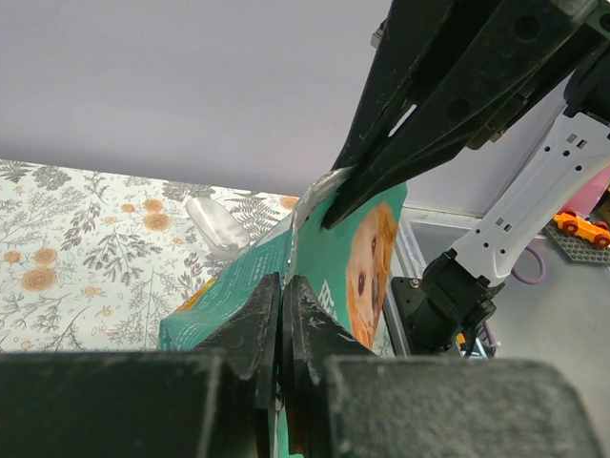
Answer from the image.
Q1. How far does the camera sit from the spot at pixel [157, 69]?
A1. Its depth is about 0.617 m.

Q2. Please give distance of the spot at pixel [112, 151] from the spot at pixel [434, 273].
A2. Roughly 0.558 m.

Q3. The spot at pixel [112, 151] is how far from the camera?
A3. 0.696 m or so.

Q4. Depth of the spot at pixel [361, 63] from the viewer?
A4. Close to 0.643 m.

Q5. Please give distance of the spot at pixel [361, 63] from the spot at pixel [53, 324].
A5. Around 0.562 m.

